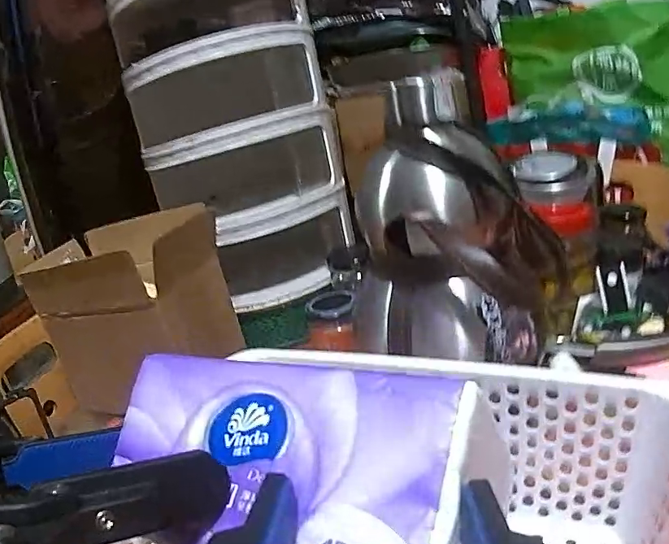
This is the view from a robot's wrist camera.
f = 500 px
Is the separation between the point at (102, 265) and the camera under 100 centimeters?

yes

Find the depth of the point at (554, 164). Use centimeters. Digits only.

49

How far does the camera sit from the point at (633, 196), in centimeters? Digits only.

80

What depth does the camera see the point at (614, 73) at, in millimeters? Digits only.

773

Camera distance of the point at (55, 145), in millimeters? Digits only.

938

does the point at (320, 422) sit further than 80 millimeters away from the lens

yes

